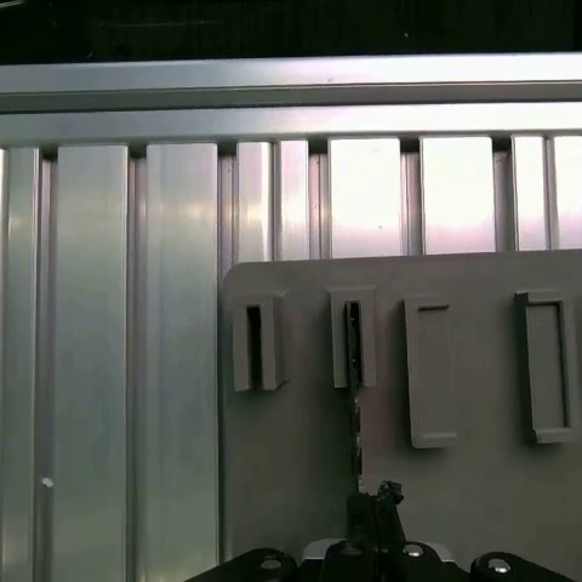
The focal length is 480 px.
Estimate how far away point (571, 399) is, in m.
0.18
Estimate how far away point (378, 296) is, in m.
0.20
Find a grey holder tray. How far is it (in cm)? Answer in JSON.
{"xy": [538, 394], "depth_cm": 18.6}
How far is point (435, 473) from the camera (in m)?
0.20
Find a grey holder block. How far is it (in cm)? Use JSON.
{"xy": [543, 312], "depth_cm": 18.8}
